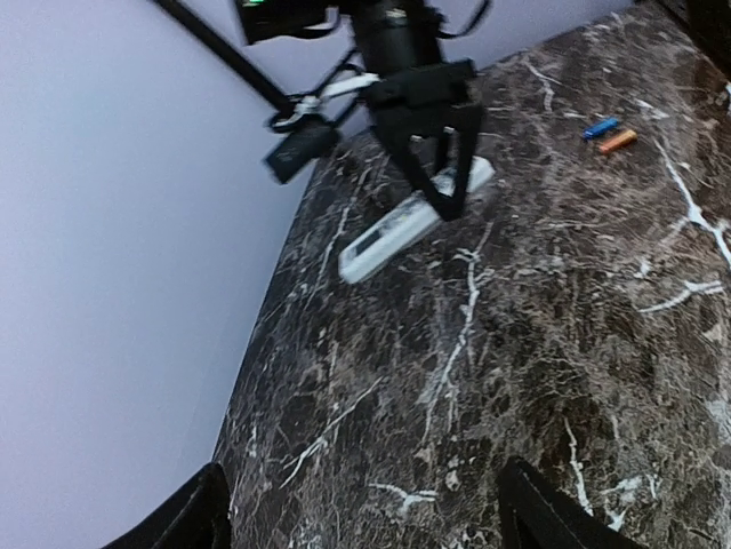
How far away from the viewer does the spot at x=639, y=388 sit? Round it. 21 cm.
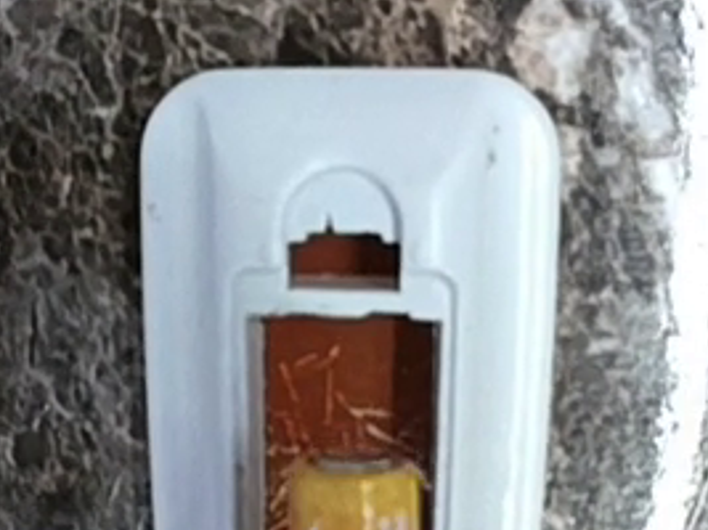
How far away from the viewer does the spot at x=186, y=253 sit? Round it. 10 cm.
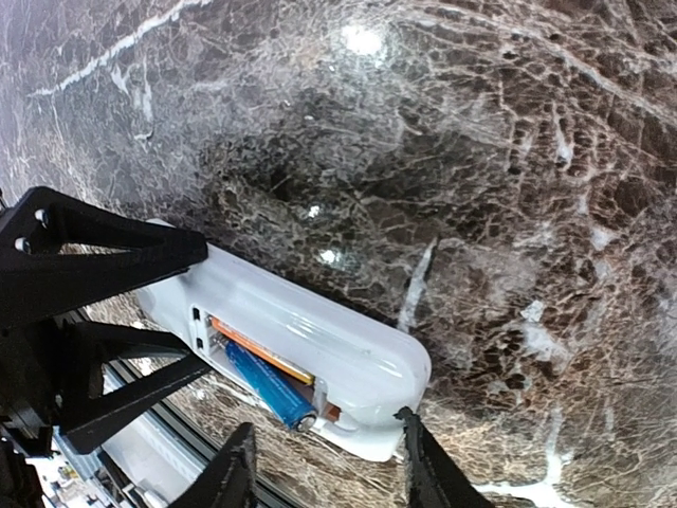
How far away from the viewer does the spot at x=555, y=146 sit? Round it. 6 cm.
